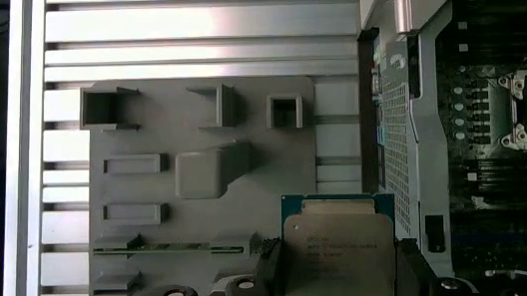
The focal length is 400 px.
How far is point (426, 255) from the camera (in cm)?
21.1
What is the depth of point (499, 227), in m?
0.355
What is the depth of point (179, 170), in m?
0.240
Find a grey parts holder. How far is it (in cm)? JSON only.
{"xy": [192, 171], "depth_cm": 23.9}
